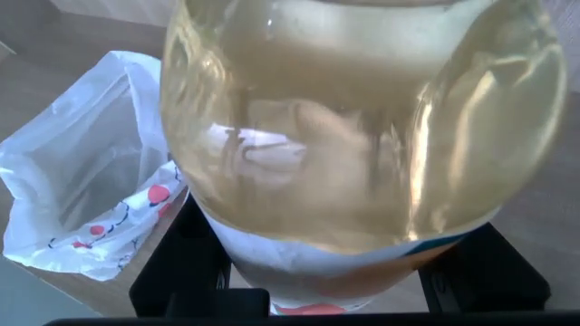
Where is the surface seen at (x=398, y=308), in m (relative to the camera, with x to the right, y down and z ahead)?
(0.119, 0.161, 0.321)

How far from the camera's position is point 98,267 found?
1.215 ft

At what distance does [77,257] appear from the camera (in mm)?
359

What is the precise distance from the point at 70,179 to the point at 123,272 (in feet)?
0.575

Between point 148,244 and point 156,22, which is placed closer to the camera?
point 148,244

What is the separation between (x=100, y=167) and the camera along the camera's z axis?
0.457 meters

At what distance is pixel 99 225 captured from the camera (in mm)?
354

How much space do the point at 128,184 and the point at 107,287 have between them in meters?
0.144

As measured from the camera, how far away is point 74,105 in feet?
1.448

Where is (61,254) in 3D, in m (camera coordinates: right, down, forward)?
(-0.275, 0.113, 0.352)

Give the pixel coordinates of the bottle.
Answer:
[362, 136]

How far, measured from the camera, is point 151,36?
0.625 meters

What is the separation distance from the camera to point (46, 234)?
362mm

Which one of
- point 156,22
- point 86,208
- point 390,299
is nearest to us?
point 390,299

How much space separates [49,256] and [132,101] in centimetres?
24.7

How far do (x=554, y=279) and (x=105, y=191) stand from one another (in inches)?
22.64

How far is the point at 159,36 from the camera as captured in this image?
613mm

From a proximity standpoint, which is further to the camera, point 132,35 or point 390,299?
point 132,35
